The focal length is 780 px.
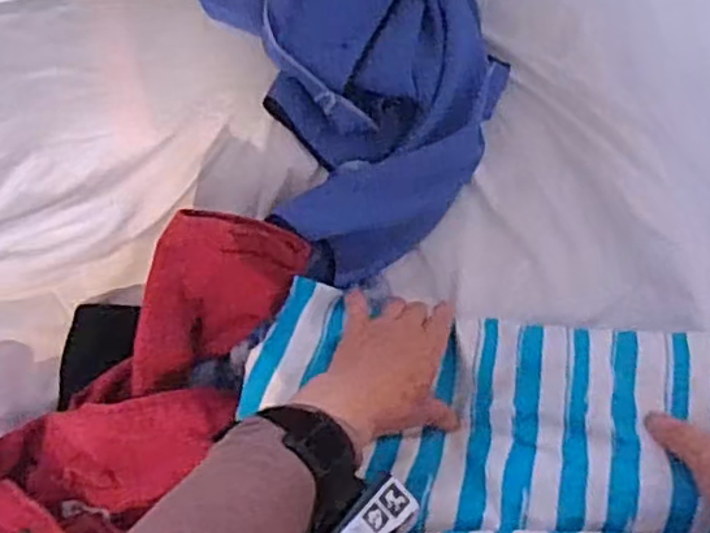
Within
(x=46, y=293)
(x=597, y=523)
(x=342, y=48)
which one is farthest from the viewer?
(x=46, y=293)

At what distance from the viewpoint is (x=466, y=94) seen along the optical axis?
2.195 feet

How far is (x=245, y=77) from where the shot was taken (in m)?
0.68

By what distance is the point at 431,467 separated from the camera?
1.887 ft

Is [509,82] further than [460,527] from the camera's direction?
Yes

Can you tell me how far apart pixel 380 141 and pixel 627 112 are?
221 mm

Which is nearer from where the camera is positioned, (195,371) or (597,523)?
(597,523)

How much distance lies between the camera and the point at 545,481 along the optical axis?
54.7 cm

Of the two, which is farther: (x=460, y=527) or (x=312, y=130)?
(x=312, y=130)

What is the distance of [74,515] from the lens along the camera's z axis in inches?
24.44

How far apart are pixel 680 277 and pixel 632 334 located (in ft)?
0.26

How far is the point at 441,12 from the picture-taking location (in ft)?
2.24

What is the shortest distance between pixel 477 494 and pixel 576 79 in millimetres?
374

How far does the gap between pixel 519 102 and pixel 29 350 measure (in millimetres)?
509

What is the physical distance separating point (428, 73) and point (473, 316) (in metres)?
0.21

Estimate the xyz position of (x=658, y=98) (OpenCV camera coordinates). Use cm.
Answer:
(27.0, -15.0, 68.4)

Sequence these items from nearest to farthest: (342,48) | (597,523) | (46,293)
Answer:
(597,523) → (342,48) → (46,293)

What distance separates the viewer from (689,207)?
2.162 ft

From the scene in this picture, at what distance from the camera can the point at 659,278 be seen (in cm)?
64.1

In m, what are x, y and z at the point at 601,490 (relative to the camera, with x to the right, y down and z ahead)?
(0.170, 0.155, 0.537)

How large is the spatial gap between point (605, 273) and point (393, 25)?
0.923 feet

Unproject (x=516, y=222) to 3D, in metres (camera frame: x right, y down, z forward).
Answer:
(0.142, -0.038, 0.679)

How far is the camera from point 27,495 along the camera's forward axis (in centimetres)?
60.3
